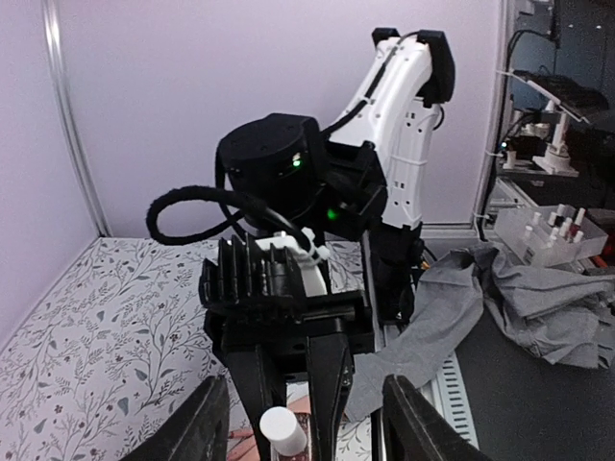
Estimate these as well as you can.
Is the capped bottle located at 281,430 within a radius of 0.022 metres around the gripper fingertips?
no

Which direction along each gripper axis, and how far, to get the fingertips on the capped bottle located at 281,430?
left: 0.010 metres, down: 0.040 metres and forward: 0.007 metres

